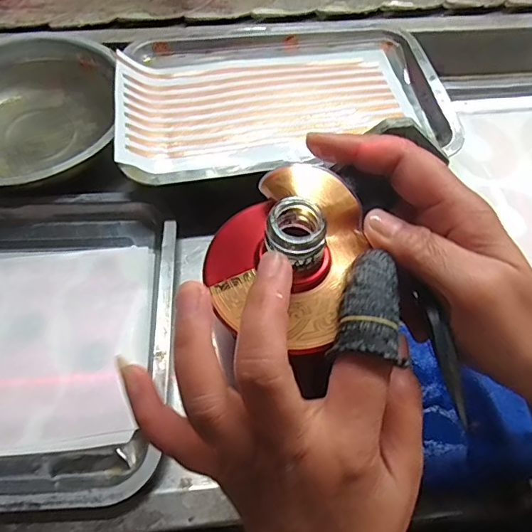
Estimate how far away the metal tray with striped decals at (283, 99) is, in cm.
46.8
